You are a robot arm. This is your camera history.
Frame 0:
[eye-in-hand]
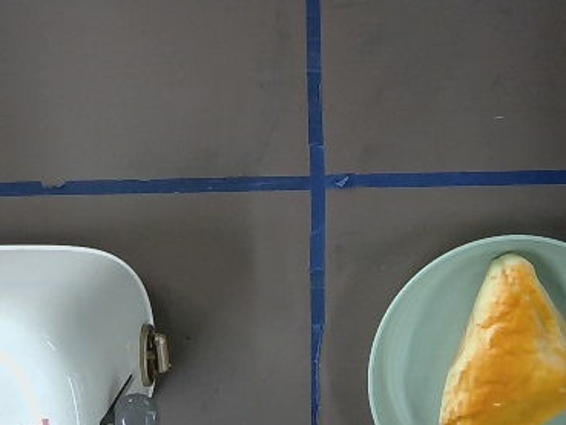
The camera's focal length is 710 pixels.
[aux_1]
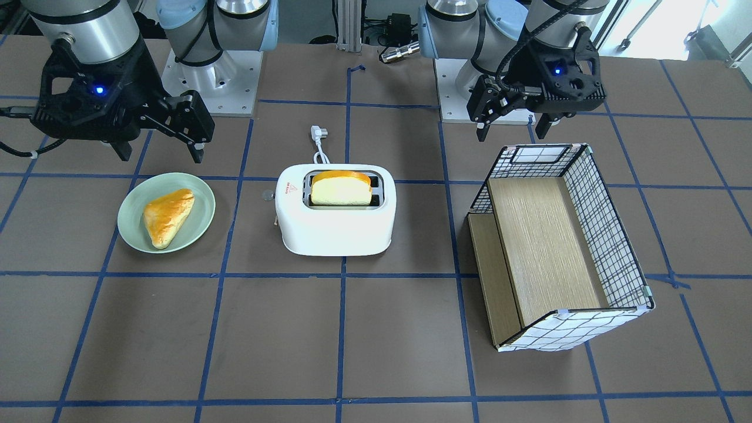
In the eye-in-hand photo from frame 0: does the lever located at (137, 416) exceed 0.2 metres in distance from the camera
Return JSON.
{"value": true}

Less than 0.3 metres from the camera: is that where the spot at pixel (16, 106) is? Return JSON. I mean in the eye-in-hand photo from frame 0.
{"value": false}

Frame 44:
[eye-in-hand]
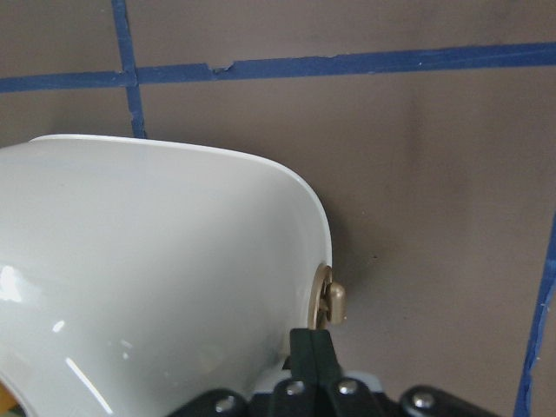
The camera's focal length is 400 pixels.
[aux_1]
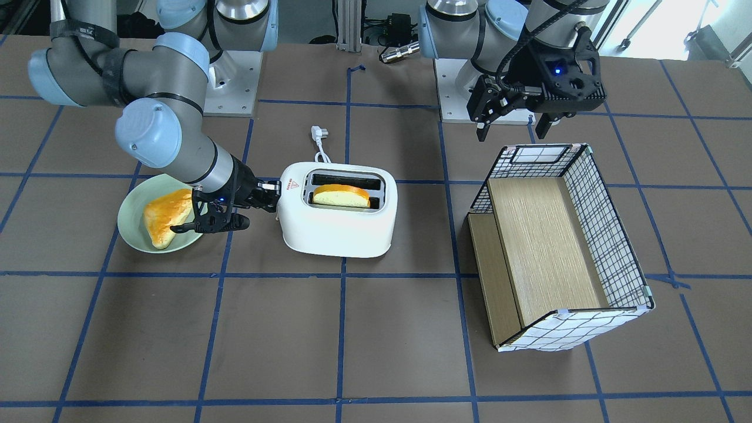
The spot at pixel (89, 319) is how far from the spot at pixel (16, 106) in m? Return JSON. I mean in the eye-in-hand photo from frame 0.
{"value_m": 0.178}

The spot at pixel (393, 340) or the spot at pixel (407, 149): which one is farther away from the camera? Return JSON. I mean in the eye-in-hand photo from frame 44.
{"value": "spot at pixel (393, 340)"}

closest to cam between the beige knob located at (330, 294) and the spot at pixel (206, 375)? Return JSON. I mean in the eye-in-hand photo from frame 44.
{"value": "spot at pixel (206, 375)"}

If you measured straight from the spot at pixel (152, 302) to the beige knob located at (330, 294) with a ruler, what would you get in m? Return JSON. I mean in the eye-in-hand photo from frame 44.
{"value_m": 0.098}

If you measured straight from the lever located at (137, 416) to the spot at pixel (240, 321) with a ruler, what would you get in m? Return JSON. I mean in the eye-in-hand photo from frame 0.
{"value_m": 0.147}

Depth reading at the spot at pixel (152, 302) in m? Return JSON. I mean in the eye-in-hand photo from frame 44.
{"value_m": 0.118}

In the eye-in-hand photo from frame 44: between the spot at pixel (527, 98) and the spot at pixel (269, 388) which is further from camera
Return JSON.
{"value": "spot at pixel (527, 98)"}

